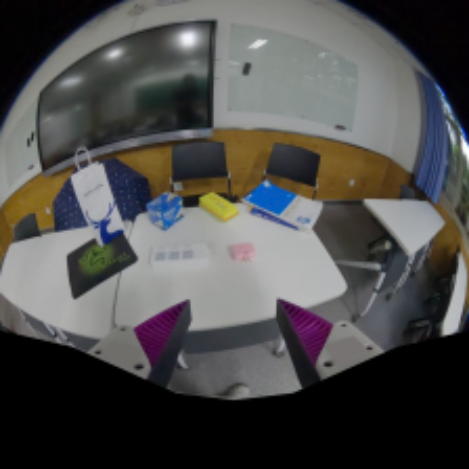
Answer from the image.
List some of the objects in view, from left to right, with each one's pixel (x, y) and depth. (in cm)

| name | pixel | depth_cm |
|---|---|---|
| black mouse pad | [88, 264] | 49.0 |
| white paper bag | [91, 185] | 43.7 |
| blue tissue box | [166, 210] | 60.8 |
| black chair | [193, 160] | 130.8 |
| white power strip | [197, 254] | 53.8 |
| yellow box | [214, 204] | 71.5 |
| pink sticky note pad | [243, 250] | 57.1 |
| blue book | [271, 197] | 79.4 |
| black chair | [292, 162] | 139.7 |

